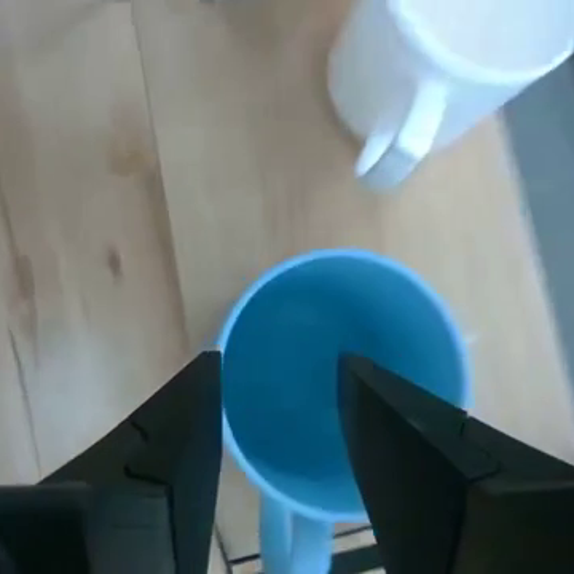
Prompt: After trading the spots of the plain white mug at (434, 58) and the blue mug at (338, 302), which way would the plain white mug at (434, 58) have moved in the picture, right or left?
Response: left

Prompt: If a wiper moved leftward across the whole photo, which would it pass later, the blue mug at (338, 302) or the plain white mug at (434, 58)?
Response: the blue mug

